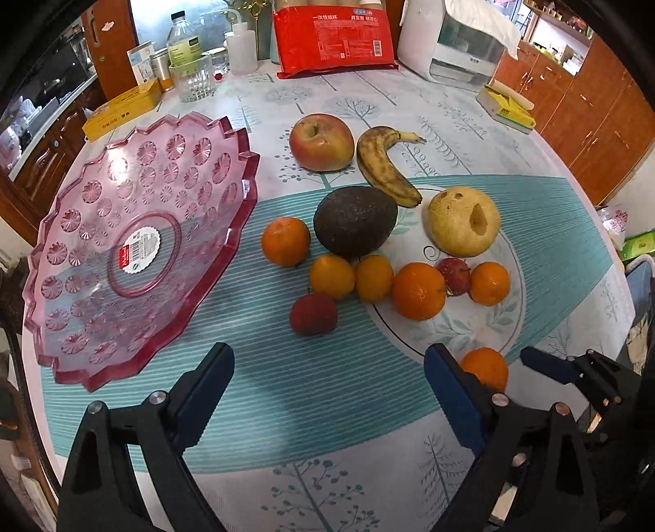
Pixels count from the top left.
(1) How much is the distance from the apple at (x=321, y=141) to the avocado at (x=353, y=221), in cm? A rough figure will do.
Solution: approx. 10 cm
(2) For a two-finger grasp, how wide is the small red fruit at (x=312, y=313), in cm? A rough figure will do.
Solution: approx. 3 cm
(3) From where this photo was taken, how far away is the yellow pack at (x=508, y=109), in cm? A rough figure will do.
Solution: approx. 35 cm
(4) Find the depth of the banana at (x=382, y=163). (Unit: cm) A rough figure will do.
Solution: approx. 23 cm
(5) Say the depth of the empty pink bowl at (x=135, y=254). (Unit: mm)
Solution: approx. 199 mm
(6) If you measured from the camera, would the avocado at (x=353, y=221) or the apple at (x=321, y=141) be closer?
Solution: the avocado
